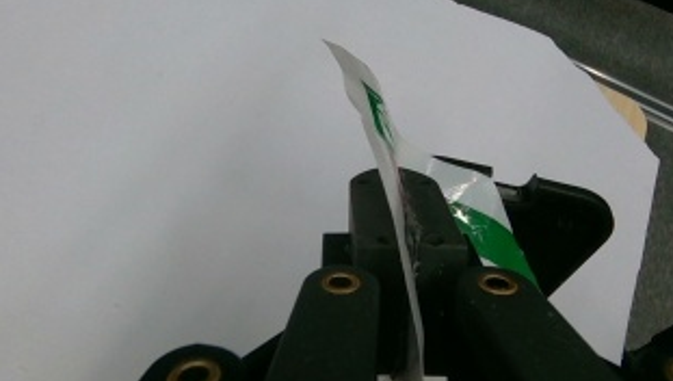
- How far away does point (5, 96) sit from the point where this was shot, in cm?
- Around 31.2 cm
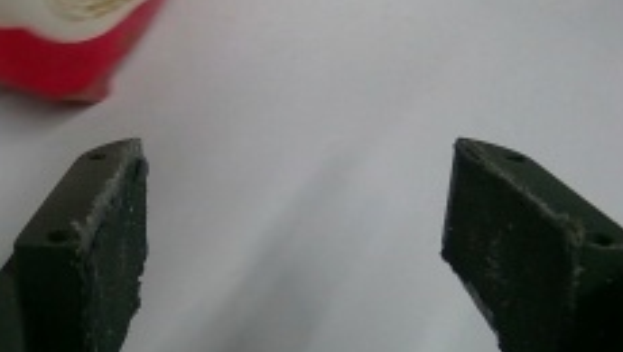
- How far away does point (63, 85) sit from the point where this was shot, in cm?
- Around 14.0 cm
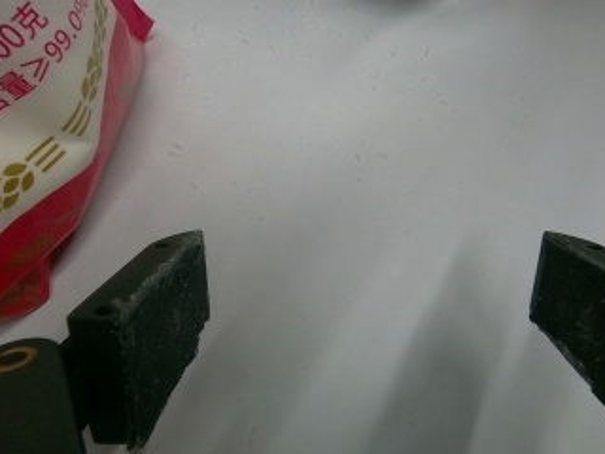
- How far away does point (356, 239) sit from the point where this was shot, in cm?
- Around 12.9 cm
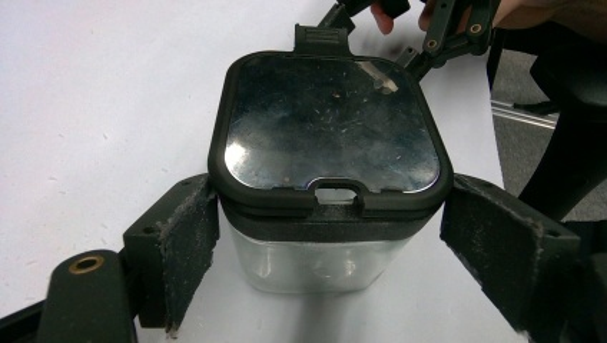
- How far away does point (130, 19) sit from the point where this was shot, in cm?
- Around 28.9 cm
